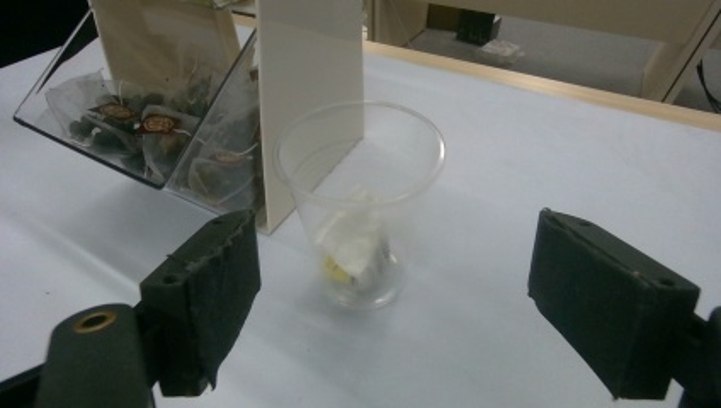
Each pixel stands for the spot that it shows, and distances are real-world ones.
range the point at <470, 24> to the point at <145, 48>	200.2 cm
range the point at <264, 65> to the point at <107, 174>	18.8 cm
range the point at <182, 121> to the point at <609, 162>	30.5 cm
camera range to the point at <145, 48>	25.4 cm
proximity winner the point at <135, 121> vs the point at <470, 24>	the point at <135, 121>
